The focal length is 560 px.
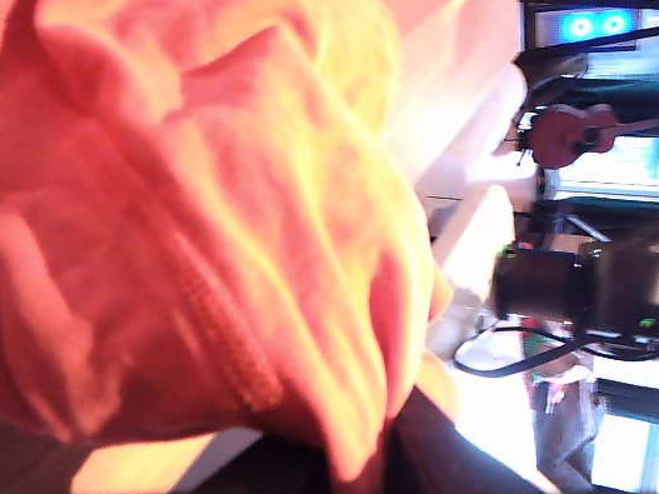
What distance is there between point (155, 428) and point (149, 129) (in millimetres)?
53

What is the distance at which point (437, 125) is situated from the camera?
38.3 cm

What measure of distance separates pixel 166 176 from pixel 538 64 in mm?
2983

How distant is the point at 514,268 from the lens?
19.21 inches

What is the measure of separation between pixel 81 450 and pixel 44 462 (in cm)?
1.1

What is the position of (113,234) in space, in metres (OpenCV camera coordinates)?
(-0.038, -0.002, 0.101)

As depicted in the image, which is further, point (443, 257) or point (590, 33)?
point (590, 33)

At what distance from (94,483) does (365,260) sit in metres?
0.131

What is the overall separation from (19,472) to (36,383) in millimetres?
77

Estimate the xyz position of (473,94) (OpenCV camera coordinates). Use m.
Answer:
(0.110, -0.116, 0.432)

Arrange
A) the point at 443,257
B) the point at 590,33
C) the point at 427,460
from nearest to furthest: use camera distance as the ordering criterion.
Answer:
1. the point at 427,460
2. the point at 443,257
3. the point at 590,33

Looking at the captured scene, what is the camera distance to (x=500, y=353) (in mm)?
501

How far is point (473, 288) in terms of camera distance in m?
0.454

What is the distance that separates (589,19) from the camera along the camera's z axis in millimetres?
2676

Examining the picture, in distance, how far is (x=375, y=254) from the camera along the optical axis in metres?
0.104

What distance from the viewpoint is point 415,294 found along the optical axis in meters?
0.106

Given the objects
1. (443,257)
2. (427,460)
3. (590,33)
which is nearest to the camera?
(427,460)

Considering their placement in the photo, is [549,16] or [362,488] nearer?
[362,488]

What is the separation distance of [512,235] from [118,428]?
481 mm

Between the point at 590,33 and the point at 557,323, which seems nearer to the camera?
the point at 557,323

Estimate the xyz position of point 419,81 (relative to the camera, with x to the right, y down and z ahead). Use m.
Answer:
(0.056, -0.102, 0.351)

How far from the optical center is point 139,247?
0.098 m

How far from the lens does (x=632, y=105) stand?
2.757m
